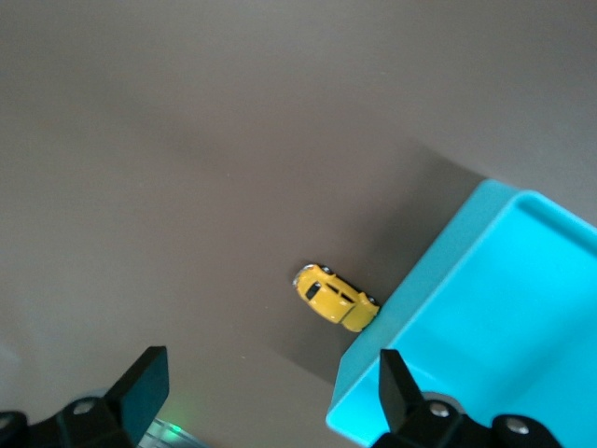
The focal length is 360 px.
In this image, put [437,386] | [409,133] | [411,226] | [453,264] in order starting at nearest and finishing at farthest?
[453,264] < [409,133] < [411,226] < [437,386]

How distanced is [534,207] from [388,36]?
0.240 meters

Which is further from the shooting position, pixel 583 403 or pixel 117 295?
pixel 117 295

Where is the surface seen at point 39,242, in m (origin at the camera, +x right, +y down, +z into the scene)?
(-0.365, 0.023, 0.499)

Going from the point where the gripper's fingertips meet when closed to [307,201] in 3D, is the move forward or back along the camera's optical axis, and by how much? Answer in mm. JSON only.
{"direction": "forward", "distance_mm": 263}

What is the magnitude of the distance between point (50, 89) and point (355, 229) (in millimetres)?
401

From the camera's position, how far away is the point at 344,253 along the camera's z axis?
441mm

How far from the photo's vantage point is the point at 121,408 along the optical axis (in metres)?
0.113

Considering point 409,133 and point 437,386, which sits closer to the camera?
point 409,133

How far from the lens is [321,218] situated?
431mm

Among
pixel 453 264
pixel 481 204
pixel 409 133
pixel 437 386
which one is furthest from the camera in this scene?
pixel 437 386

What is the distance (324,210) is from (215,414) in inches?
14.58

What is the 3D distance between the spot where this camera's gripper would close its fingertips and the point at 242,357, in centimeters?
37.8

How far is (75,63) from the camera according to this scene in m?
0.413

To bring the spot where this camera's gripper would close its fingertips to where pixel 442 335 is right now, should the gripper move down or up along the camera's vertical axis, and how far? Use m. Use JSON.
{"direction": "down", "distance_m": 0.080}

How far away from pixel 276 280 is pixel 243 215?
95 mm

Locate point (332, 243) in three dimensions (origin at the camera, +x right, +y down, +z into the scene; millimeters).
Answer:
(38, 21, 439)

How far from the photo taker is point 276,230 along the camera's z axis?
17.48 inches

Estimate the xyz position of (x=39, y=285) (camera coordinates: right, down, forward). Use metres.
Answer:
(-0.382, 0.087, 0.522)

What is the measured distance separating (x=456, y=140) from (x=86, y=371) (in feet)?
2.051

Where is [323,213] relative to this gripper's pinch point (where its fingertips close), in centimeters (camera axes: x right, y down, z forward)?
(3.7, -7.4, 26.5)

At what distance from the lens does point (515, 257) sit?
0.413 metres

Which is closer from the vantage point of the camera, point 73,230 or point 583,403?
point 583,403

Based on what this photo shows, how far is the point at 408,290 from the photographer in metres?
0.404

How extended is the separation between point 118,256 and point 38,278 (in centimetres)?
14.2

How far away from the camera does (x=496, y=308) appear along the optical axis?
0.435 meters

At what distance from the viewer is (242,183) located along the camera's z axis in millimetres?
431
